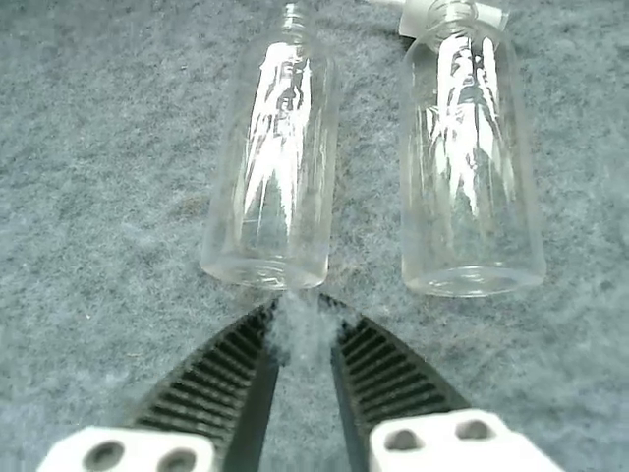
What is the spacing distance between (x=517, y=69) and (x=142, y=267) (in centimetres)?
17.3

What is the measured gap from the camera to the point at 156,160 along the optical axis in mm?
194

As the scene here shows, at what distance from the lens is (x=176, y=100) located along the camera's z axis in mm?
203

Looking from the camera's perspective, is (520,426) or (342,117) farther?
(342,117)

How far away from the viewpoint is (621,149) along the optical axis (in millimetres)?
166

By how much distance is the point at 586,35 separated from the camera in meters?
0.185

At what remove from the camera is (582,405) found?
0.139 m

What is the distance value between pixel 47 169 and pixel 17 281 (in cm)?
5.2

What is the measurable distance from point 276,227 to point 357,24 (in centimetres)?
11.8

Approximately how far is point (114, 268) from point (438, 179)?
0.130 m

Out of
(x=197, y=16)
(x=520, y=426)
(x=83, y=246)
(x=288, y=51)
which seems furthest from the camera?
(x=197, y=16)

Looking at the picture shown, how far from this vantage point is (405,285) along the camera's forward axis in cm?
16.0

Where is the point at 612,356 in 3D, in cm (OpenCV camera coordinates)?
(9.6, 3.9, 14.3)

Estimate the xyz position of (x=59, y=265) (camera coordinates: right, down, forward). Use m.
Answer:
(-0.105, 0.012, 0.183)

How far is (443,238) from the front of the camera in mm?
131

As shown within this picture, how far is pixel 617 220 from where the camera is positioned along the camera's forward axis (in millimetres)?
157

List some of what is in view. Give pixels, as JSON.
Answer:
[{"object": "twin clear bottle", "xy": [473, 168]}, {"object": "clear uncapped bottle", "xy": [270, 168]}]

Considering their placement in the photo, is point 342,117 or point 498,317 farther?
point 342,117
